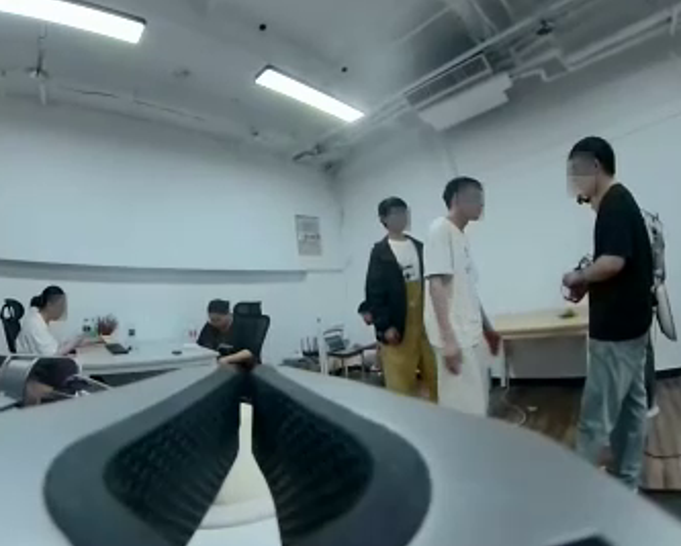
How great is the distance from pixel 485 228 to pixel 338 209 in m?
2.08

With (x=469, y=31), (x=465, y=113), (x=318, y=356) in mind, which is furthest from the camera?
(x=318, y=356)

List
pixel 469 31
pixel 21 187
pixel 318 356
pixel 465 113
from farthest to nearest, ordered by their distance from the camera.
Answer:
pixel 318 356 > pixel 465 113 > pixel 469 31 > pixel 21 187

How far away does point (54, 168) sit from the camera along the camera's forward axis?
6.031ft

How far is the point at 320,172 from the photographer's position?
14.287 feet

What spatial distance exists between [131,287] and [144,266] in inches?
9.10

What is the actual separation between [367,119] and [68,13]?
3.14 meters

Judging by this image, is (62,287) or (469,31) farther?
(469,31)

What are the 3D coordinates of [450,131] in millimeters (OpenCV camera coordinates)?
(1333, -1545, 3390)

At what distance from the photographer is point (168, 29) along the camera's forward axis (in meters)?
1.69

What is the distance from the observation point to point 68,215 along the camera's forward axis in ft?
6.43

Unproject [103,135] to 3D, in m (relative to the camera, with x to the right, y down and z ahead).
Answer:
(-2.228, -1.280, 2.171)

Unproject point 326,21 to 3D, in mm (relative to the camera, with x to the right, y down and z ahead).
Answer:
(6, -2098, 2128)

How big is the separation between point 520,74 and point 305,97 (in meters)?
1.96

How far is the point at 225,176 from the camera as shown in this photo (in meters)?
3.20

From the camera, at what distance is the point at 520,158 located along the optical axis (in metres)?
2.95

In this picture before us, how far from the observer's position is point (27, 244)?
67.02 inches

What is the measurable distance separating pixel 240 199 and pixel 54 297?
2204 millimetres

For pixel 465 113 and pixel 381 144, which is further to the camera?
pixel 381 144

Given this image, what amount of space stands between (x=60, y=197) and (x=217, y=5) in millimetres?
2159

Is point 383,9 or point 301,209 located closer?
point 383,9

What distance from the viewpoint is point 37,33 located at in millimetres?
1160

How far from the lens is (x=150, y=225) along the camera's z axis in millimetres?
2543
